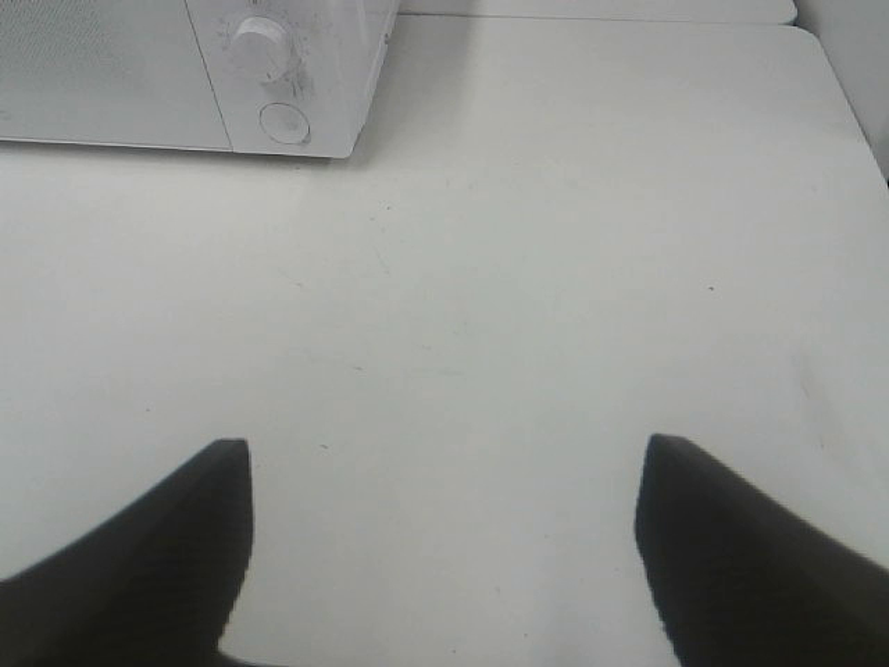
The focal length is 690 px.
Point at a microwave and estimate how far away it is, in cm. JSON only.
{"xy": [202, 75], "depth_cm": 48.1}
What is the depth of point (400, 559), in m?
0.35
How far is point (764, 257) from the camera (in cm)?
48.1
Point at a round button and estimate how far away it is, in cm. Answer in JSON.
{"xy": [282, 121], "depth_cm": 50.5}
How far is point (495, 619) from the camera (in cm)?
33.3
